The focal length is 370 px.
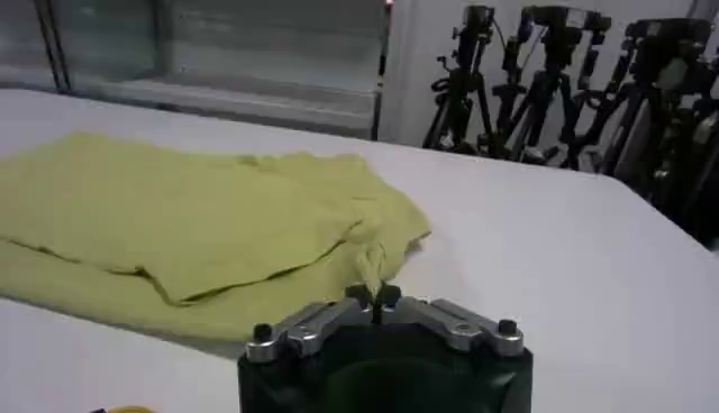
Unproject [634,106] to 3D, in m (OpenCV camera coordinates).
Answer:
(0.809, -0.323, 1.102)

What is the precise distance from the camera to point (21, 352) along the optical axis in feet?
0.685

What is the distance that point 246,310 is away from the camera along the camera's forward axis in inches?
10.02

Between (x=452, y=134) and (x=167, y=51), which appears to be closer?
(x=452, y=134)

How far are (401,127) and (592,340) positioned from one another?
1412mm

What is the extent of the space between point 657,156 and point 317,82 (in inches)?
45.44

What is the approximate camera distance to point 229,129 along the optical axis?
65.6 cm

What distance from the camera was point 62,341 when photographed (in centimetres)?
21.9

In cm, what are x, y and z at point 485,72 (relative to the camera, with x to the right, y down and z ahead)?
(48.6, -56.3, 147.4)

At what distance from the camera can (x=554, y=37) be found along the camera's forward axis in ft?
3.591

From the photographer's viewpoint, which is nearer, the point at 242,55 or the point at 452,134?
the point at 452,134

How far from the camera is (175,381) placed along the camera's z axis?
20.2 centimetres

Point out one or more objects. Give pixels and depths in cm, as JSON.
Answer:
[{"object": "shirt", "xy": [170, 214], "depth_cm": 35.9}]

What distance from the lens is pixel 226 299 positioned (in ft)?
0.861

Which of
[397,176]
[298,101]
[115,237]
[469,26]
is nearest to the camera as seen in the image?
[115,237]

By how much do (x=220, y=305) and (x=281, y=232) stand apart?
0.104 metres

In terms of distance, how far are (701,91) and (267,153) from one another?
1.311 meters

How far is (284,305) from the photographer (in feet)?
0.858
